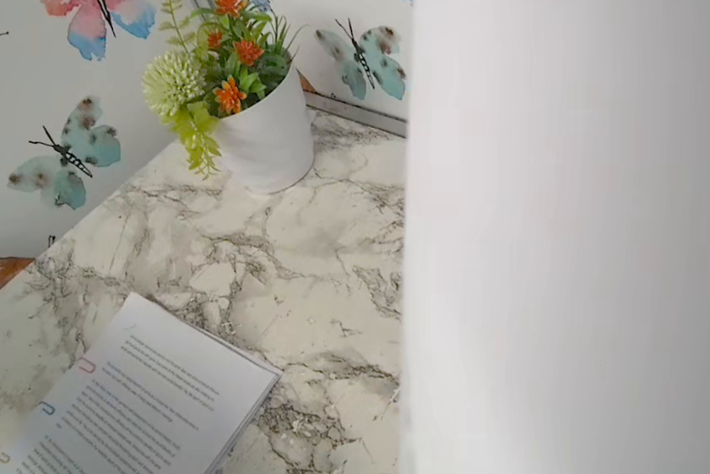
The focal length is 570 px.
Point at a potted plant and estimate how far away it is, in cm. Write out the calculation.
Position in the image: (222, 88)
Edges: (147, 67), (305, 106)
Apparent span = √((305 − 147)² + (106 − 67)²) = 163 px
True span ≈ 15.6 cm
Depth = focal length × true span / apparent span = 570 × 15.6 / 163 = 54.6 cm
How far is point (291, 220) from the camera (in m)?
0.609
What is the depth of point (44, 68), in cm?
70.8
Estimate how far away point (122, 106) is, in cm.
78.8
